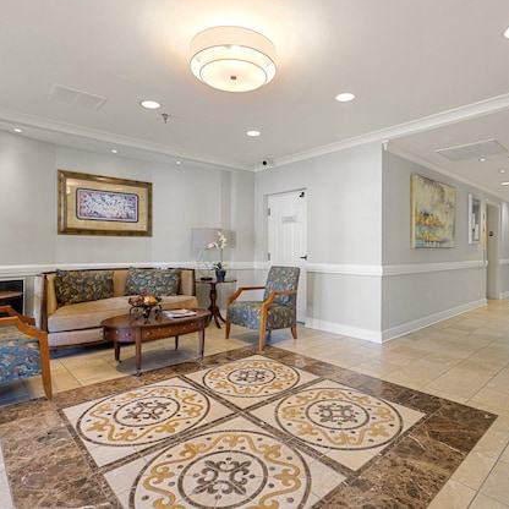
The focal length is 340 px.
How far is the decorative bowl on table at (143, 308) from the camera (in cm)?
345.9
